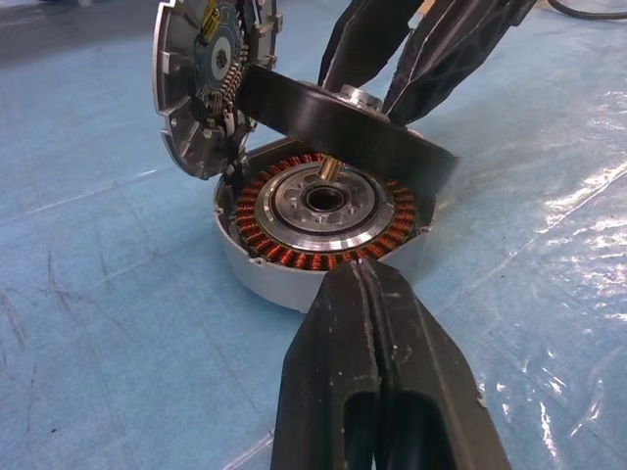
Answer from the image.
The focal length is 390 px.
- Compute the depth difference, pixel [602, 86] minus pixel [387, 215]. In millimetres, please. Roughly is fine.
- 137 mm
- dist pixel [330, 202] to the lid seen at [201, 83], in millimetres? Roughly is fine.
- 70 mm
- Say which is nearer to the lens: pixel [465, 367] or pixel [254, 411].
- Pixel [465, 367]
